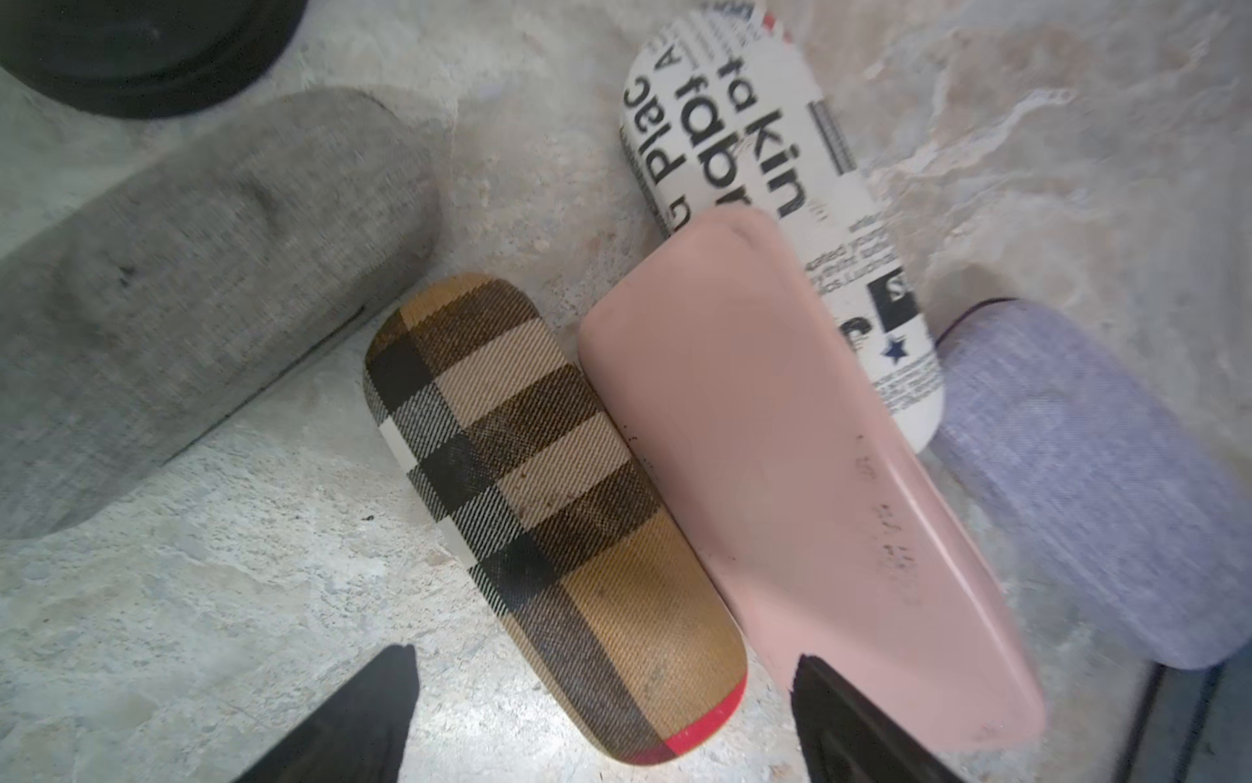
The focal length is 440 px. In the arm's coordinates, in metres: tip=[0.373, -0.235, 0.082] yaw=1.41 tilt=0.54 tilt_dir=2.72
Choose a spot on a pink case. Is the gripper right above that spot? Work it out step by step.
Pink case: pixel (799, 488)
Spot straight below the gripper: (591, 600)
Gap right in the picture ~ 0.058 m
Gap up in the picture ~ 0.031 m
Picture right, in the arm's axes = (cos(yaw), sin(yaw)) = (cos(1.41), sin(1.41)) = (0.160, 0.987)
Picture up, in the arm's axes = (-sin(yaw), cos(yaw)) = (-0.987, 0.160)
Move = gap right * picture right + gap up * picture up = 0.058 * (0.160, 0.987) + 0.031 * (-0.987, 0.160) = (-0.021, 0.062) m
Goal = tip + move = (0.373, -0.235) + (-0.021, 0.062) = (0.352, -0.173) m
Distance to move = sqrt((-0.021)**2 + 0.062**2) = 0.065 m
Lined up (within 0.02 m)? 0.065 >= 0.02, so no
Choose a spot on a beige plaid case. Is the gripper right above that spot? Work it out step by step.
Beige plaid case: pixel (556, 514)
Spot straight below the gripper: (591, 600)
Gap right in the picture ~ -0.010 m
Gap up in the picture ~ 0.025 m
Picture right, in the arm's axes = (cos(yaw), sin(yaw)) = (cos(1.41), sin(1.41)) = (0.160, 0.987)
Picture up, in the arm's axes = (-sin(yaw), cos(yaw)) = (-0.987, 0.160)
Move = gap right * picture right + gap up * picture up = -0.010 * (0.160, 0.987) + 0.025 * (-0.987, 0.160) = (-0.026, -0.006) m
Goal = tip + move = (0.373, -0.235) + (-0.026, -0.006) = (0.347, -0.241) m
Distance to move = sqrt((-0.026)**2 + (-0.006)**2) = 0.027 m
Lined up (within 0.02 m)? 0.027 >= 0.02, so no
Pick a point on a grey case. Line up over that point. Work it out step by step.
Grey case: pixel (190, 299)
Spot straight below the gripper: (591, 600)
Gap right in the picture ~ -0.109 m
Gap up in the picture ~ 0.082 m
Picture right, in the arm's axes = (cos(yaw), sin(yaw)) = (cos(1.41), sin(1.41)) = (0.160, 0.987)
Picture up, in the arm's axes = (-sin(yaw), cos(yaw)) = (-0.987, 0.160)
Move = gap right * picture right + gap up * picture up = -0.109 * (0.160, 0.987) + 0.082 * (-0.987, 0.160) = (-0.098, -0.094) m
Goal = tip + move = (0.373, -0.235) + (-0.098, -0.094) = (0.275, -0.329) m
Distance to move = sqrt((-0.098)**2 + (-0.094)**2) = 0.136 m
Lined up before the move (within 0.02 m)? 0.136 >= 0.02, so no
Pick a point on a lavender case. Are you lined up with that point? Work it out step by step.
Lavender case: pixel (1097, 488)
Spot straight below the gripper: (591, 600)
Gap right in the picture ~ 0.186 m
Gap up in the picture ~ 0.026 m
Picture right, in the arm's axes = (cos(yaw), sin(yaw)) = (cos(1.41), sin(1.41)) = (0.160, 0.987)
Picture up, in the arm's axes = (-sin(yaw), cos(yaw)) = (-0.987, 0.160)
Move = gap right * picture right + gap up * picture up = 0.186 * (0.160, 0.987) + 0.026 * (-0.987, 0.160) = (0.004, 0.188) m
Goal = tip + move = (0.373, -0.235) + (0.004, 0.188) = (0.377, -0.047) m
Distance to move = sqrt(0.004**2 + 0.188**2) = 0.188 m
Lined up (within 0.02 m)? 0.188 >= 0.02, so no
